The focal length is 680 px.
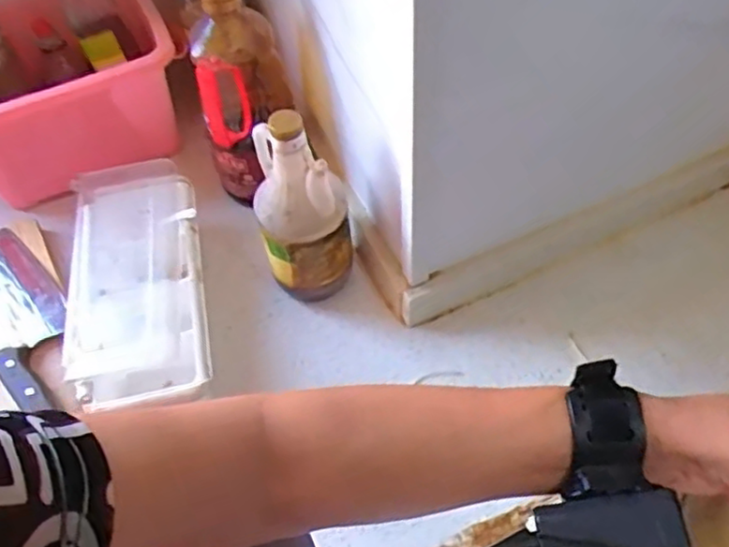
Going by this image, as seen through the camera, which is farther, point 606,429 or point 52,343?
point 52,343

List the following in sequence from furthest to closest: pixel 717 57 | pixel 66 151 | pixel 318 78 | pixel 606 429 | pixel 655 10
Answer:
pixel 66 151 > pixel 318 78 > pixel 717 57 > pixel 655 10 > pixel 606 429

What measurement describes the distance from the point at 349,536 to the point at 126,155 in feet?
1.715

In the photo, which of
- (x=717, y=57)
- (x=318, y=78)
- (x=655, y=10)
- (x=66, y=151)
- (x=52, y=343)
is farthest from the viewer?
(x=66, y=151)

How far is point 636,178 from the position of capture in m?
0.676

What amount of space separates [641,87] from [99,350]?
50.3 cm

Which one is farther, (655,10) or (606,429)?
(655,10)

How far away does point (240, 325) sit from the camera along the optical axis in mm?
696

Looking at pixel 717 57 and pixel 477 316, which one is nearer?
pixel 717 57

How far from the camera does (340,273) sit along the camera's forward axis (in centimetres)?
68.4

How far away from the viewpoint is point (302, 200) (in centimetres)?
58.9

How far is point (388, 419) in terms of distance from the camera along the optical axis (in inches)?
13.85

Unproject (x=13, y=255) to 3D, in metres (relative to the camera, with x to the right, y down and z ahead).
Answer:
(-0.370, -0.019, 0.719)

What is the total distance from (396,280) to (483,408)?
32.5 cm

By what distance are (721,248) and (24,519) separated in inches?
26.22

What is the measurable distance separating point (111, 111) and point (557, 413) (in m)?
0.590

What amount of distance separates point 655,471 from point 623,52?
0.320m

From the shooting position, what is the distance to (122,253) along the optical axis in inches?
25.89

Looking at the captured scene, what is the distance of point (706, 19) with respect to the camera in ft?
1.717

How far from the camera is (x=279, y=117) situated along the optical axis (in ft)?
1.853

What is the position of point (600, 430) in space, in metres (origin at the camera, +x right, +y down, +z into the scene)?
(0.119, 0.079, 0.345)

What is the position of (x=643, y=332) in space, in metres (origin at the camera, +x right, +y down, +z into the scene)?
(0.276, 0.059, 0.676)

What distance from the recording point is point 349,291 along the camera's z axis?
71.0 centimetres
